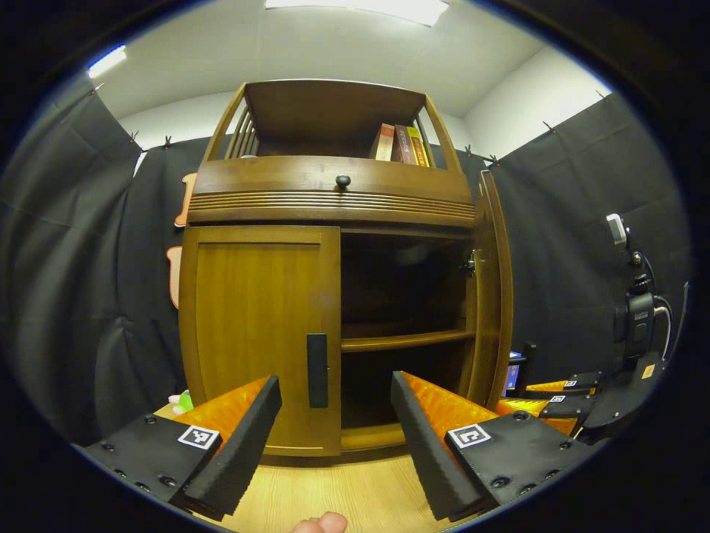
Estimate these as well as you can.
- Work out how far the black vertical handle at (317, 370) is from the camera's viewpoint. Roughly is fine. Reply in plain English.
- The black vertical handle at (317, 370) sits about 342 mm away.
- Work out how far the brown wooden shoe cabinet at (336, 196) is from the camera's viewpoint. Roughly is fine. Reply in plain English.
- The brown wooden shoe cabinet at (336, 196) sits about 424 mm away.
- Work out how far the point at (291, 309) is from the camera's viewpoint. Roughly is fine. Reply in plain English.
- The point at (291, 309) sits about 382 mm away.
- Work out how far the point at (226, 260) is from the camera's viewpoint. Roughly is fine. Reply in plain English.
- The point at (226, 260) sits about 367 mm away.
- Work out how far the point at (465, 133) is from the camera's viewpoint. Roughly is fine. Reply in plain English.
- The point at (465, 133) sits about 1859 mm away.
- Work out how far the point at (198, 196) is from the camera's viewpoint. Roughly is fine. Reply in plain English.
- The point at (198, 196) sits about 370 mm away.
